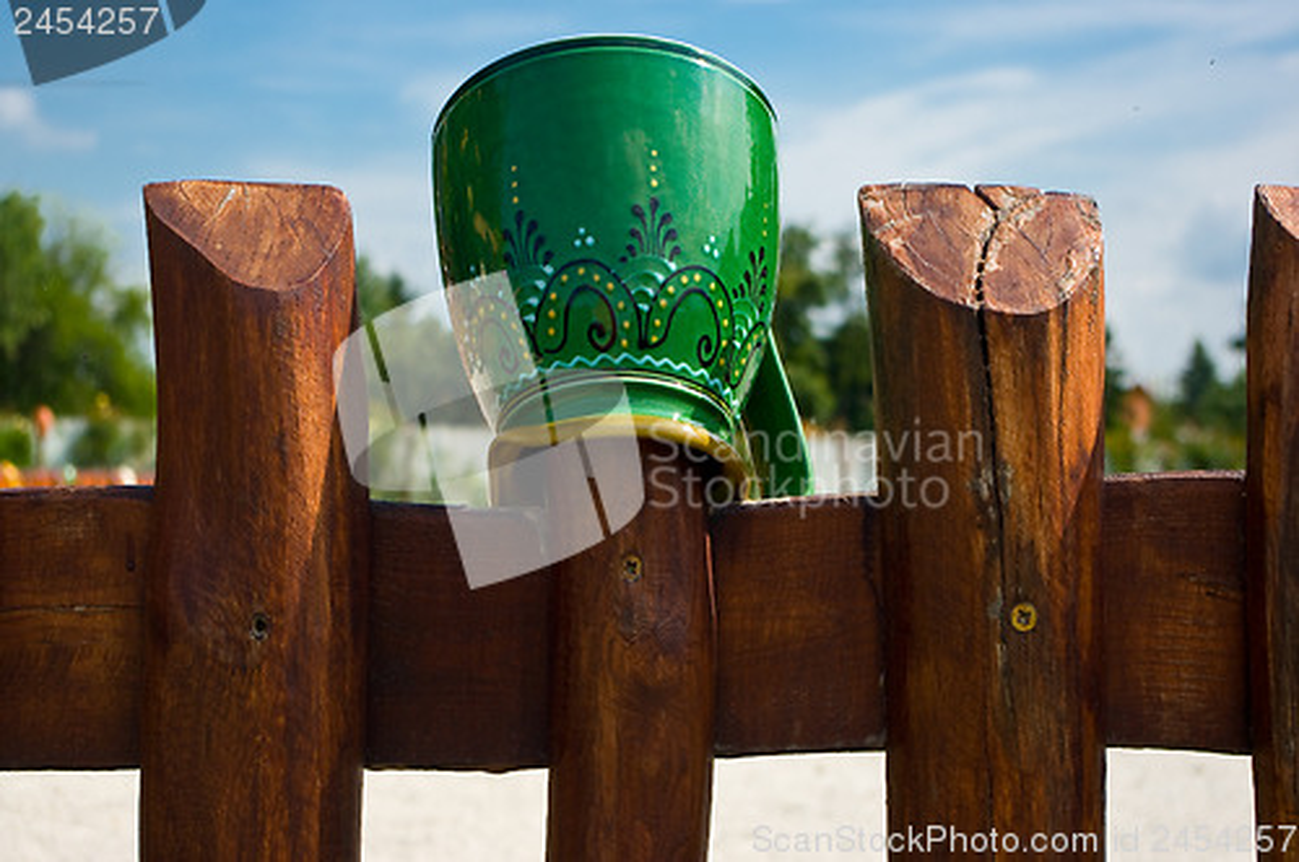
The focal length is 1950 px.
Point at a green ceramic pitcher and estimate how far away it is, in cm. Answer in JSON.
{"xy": [617, 250], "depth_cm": 78.0}
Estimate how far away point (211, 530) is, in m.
0.771
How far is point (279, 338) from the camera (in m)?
0.773
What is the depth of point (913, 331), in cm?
79.2
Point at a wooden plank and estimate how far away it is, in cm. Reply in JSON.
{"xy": [1175, 611], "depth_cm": 81.9}
